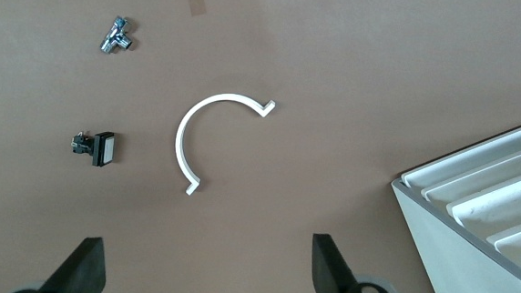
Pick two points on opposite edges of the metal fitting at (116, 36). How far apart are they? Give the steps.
Real size ≈ 3.7 cm
Opposite edges: (109, 32), (131, 45)
Size in pixels = √((131 - 109)² + (45 - 32)²) = 26 px
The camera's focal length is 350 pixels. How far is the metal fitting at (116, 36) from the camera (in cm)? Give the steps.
Depth = focal length · real size / size in pixels = 350 · 3.7 / 26 = 49.8 cm
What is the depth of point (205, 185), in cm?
57.6
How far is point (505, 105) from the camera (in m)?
0.553
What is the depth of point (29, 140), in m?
0.570
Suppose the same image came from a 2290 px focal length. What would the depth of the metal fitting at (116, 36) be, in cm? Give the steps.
Depth = focal length · real size / size in pixels = 2290 · 3.7 / 26 = 325.9 cm
